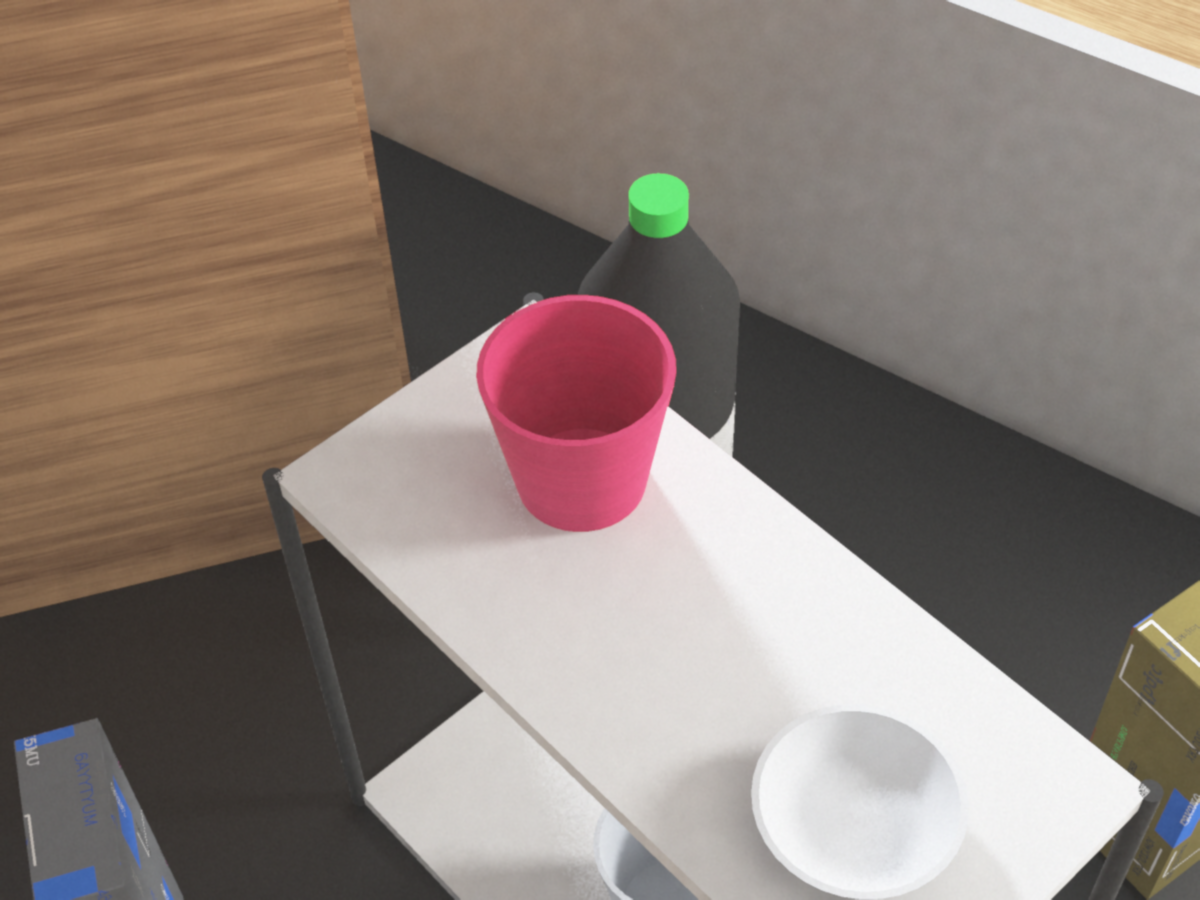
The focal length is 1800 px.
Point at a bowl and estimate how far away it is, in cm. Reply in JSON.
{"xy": [860, 801], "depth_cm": 69.5}
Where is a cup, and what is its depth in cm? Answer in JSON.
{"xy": [577, 395], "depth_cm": 80.1}
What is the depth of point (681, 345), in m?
0.939
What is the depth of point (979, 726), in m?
0.719
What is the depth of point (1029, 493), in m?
1.172
